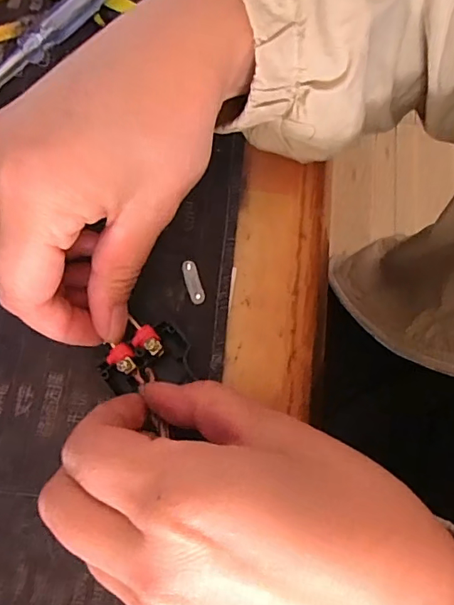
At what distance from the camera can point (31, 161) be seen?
14.7 cm

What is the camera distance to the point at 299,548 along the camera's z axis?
124 mm

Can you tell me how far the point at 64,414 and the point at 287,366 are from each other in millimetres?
101

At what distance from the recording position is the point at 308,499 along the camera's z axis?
0.431ft

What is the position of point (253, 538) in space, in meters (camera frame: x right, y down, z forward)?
(0.007, 0.061, 0.124)

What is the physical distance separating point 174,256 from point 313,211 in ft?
0.261

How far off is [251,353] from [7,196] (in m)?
0.121

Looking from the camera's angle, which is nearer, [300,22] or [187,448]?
[187,448]

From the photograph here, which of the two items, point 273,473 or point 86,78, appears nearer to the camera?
point 273,473

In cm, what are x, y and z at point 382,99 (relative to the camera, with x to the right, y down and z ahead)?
(7.9, -10.2, 24.9)

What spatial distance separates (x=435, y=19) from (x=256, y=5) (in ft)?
0.349

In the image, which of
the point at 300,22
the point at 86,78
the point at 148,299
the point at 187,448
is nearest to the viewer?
the point at 187,448

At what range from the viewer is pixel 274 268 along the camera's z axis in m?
0.238

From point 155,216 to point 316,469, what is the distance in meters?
0.106

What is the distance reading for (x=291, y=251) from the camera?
0.796ft

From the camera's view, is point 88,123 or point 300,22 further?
point 300,22

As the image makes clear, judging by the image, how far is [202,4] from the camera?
0.569ft

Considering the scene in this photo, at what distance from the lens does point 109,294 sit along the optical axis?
19.4cm

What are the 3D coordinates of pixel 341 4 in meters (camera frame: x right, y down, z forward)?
(0.042, -0.109, 0.182)

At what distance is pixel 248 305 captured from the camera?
0.230 meters

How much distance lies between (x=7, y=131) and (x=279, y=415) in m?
0.131

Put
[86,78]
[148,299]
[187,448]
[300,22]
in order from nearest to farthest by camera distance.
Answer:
[187,448], [86,78], [300,22], [148,299]

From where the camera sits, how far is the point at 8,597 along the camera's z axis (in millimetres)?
182
